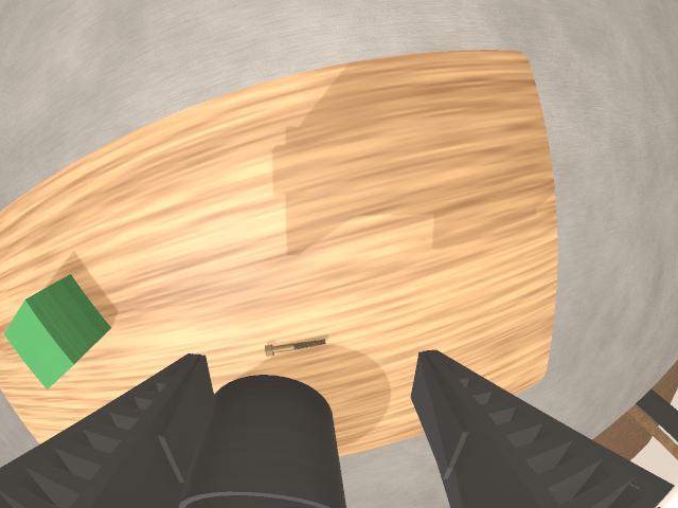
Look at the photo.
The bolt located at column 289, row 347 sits 161 millimeters from the camera.
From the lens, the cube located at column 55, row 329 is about 107 millimeters away.
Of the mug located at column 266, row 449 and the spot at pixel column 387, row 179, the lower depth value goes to the mug located at column 266, row 449.
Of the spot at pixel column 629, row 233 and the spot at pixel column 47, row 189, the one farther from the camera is the spot at pixel column 629, row 233.
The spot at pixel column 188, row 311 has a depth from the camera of 153 millimeters.
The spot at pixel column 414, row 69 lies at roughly 136 millimeters from the camera.
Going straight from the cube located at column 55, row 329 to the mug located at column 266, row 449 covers 123 millimeters.
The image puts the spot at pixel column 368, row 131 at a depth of 142 millimeters.
